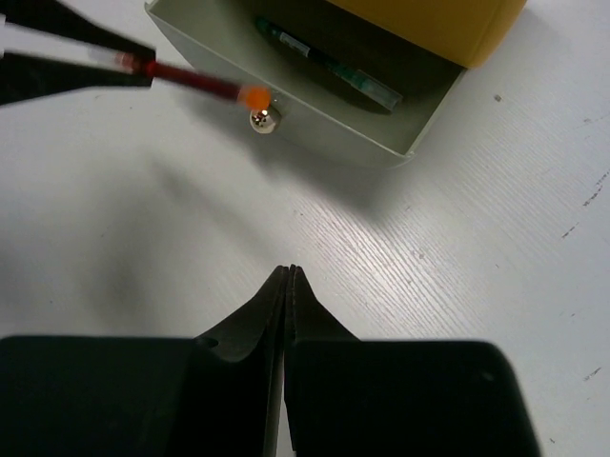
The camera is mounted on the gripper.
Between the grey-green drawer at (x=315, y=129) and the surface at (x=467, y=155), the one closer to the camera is the grey-green drawer at (x=315, y=129).
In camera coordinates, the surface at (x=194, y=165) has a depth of 0.34 meters.
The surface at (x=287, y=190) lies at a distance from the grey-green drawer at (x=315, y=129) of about 0.07 meters.
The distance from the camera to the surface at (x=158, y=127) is 0.35 meters.
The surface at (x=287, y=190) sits 0.32 meters from the camera.
